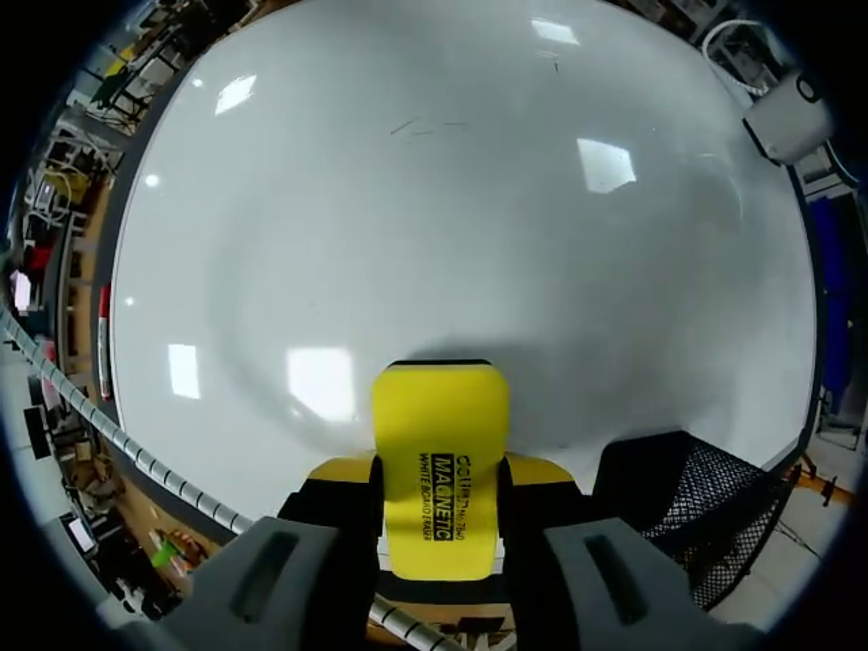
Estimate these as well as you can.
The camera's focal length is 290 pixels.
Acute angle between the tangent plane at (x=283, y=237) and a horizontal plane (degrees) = 0
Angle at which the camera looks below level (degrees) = 86
